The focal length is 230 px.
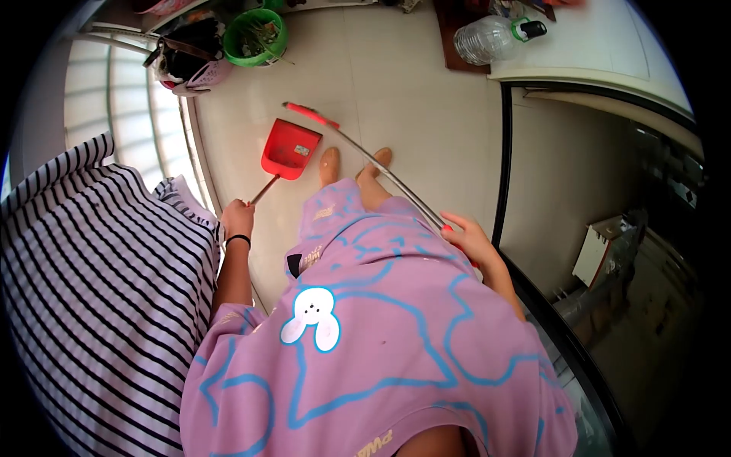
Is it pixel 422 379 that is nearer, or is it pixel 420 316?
pixel 422 379

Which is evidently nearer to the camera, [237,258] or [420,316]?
[420,316]

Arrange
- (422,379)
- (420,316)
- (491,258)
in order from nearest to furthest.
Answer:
(422,379) < (420,316) < (491,258)

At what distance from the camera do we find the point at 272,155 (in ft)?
3.579

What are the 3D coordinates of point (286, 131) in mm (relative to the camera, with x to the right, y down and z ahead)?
(-339, -505, 1018)

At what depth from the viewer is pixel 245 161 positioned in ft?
4.260

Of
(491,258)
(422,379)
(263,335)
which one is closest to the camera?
(422,379)

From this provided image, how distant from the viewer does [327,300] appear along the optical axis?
0.210 metres

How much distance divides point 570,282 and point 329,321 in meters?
2.957

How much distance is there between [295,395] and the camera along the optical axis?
14.3 cm

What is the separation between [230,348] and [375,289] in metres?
0.151

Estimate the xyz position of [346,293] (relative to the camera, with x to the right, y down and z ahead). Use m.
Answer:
(-0.009, 0.053, 0.211)

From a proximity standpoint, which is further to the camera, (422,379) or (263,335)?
(263,335)

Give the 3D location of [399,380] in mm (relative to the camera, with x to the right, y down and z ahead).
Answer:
(32, 106, 146)

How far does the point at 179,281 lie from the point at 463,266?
36.6 cm

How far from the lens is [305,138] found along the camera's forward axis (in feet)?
3.380

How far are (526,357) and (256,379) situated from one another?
24.3cm

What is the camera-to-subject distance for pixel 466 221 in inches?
17.35

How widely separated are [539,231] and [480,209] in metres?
0.635

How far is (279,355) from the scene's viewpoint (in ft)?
0.553

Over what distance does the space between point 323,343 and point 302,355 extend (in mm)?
23

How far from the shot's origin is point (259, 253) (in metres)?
1.582

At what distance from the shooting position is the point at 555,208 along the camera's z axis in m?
1.314
